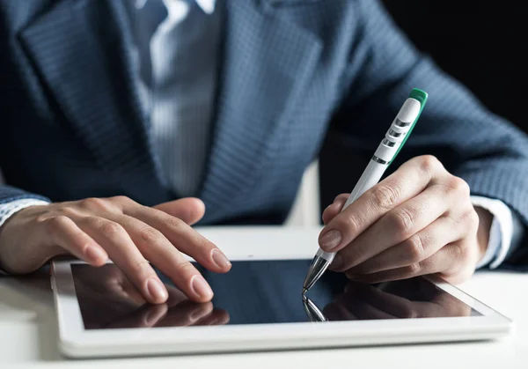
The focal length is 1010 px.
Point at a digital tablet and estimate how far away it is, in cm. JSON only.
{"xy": [260, 311], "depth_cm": 52.4}
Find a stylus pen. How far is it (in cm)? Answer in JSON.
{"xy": [375, 171], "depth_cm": 59.4}
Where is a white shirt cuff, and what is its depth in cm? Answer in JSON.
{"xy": [498, 231], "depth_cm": 71.0}
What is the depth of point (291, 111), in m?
0.930
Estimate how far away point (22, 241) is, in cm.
60.0
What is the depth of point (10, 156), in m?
0.898
